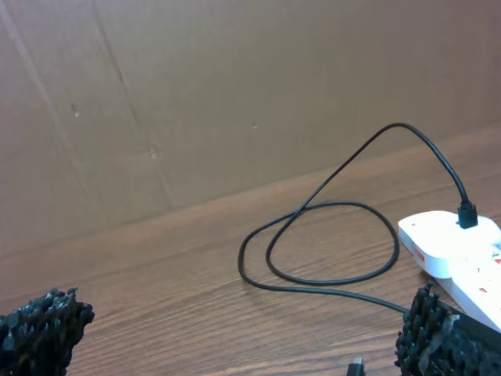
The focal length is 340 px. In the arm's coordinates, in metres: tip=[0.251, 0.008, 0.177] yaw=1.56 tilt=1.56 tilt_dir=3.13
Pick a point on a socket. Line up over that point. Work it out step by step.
Socket: at (478, 277)
Where the gripper would land: below the picture
Offset right in the picture: about 0.155 m
Offset up in the picture: about 0.153 m
Picture right, in the arm's axes = (cos(yaw), sin(yaw)) = (cos(1.56), sin(1.56)) = (0.011, 1.000)
Picture up, in the arm's axes = (-sin(yaw), cos(yaw)) = (-1.000, 0.011)
Move = offset right * picture right + offset up * picture up = 0.155 * (0.011, 1.000) + 0.153 * (-1.000, 0.011) = (-0.151, 0.157) m
Goal = tip + move = (0.251, 0.008) + (-0.151, 0.157) = (0.100, 0.165) m
Length of the move = sqrt((-0.151)^2 + 0.157^2) = 0.218 m
Lined up before the move (within 0.02 m)? 0.218 >= 0.02, so no
